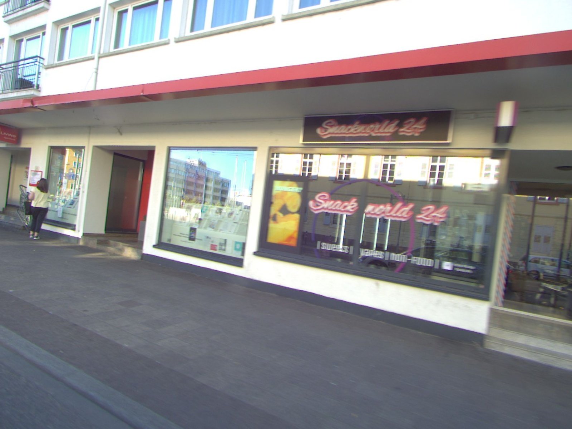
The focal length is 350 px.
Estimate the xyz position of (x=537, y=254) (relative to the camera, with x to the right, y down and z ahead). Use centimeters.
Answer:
(782, 122, 1148)

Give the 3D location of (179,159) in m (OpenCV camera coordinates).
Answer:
(-2.72, -1.35, 8.86)

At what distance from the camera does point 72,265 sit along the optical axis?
7063 mm

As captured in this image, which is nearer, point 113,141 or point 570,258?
point 113,141

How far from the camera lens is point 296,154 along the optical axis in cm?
721

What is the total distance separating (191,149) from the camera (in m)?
8.18

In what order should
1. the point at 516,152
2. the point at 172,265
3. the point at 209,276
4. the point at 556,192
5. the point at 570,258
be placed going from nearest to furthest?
the point at 516,152, the point at 209,276, the point at 172,265, the point at 570,258, the point at 556,192

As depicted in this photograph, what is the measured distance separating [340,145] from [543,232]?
880 cm

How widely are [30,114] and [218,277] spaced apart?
279 inches

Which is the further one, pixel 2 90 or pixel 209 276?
pixel 2 90

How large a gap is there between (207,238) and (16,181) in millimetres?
13153

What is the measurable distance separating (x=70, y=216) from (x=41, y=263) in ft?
13.3

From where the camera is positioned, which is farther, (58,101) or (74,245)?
(74,245)

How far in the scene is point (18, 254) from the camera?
7.41 m

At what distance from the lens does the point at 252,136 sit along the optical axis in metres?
7.32

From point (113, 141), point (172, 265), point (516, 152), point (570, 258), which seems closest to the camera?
point (516, 152)

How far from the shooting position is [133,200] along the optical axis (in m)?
11.7

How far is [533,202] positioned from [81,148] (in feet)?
46.2

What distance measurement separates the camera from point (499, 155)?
17.6 feet

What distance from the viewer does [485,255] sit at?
614cm

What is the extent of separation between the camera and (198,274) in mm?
7675

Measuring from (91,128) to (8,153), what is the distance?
19.3 feet

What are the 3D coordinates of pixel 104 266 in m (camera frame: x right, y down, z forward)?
(-3.88, 1.07, 7.28)
